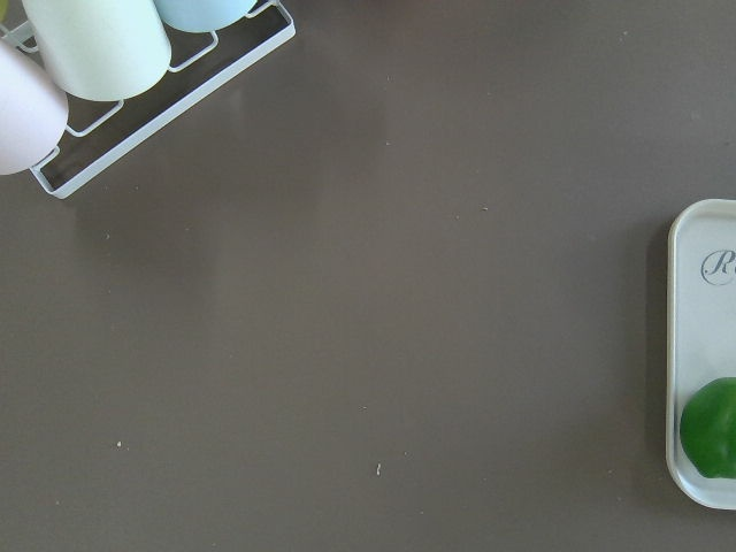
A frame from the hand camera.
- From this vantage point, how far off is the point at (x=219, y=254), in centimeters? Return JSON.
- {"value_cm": 40.1}
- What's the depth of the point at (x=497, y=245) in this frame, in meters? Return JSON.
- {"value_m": 0.402}
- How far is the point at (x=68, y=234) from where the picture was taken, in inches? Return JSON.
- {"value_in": 15.9}
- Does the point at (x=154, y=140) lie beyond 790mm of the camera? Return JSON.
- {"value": false}
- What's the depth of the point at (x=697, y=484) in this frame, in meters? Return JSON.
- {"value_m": 0.375}
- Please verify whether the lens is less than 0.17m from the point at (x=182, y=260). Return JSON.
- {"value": false}
